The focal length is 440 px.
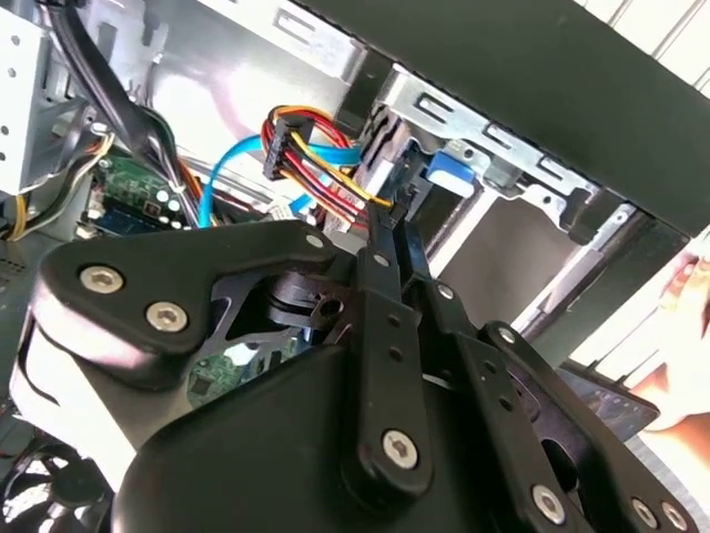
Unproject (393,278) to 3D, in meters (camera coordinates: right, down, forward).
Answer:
(0.011, 0.004, 0.120)

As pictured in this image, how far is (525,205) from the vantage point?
247 millimetres

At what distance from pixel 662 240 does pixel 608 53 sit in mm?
69

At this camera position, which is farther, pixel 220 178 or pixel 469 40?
pixel 220 178

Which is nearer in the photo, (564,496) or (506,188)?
(564,496)

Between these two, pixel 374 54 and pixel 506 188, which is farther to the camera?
pixel 506 188

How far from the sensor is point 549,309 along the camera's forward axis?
173 millimetres

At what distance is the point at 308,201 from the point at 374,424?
21.0 cm

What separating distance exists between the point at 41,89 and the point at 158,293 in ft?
0.374

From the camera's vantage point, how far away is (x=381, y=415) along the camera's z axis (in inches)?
2.69

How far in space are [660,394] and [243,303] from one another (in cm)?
48.9

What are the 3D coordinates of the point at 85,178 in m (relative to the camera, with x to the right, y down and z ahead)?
(-0.189, -0.061, 0.308)

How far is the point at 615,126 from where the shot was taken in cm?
13.3

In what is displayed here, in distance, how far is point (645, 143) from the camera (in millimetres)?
136

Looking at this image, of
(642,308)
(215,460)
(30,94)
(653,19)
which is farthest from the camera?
(642,308)

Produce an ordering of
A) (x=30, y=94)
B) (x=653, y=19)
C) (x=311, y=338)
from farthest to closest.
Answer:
(x=653, y=19) → (x=30, y=94) → (x=311, y=338)

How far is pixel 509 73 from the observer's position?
12.5cm

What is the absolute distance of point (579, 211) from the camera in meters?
0.154

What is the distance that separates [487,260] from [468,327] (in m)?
0.157

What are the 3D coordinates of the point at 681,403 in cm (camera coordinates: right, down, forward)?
(33.3, 14.2, 44.1)

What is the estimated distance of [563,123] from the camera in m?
0.133

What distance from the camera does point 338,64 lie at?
0.128m

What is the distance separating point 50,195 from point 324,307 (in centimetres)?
29.7
